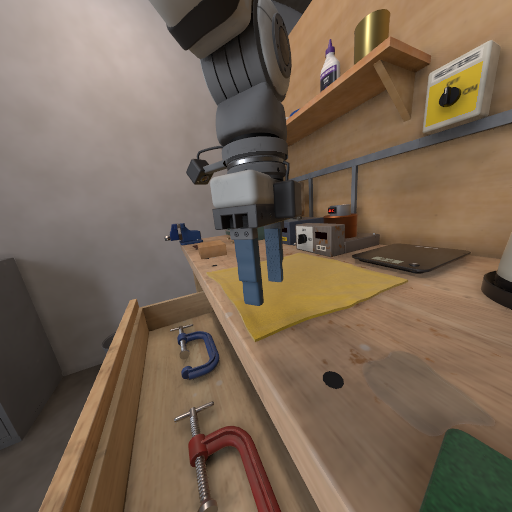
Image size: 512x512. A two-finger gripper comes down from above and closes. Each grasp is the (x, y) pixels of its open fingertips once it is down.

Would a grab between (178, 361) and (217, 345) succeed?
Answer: Yes

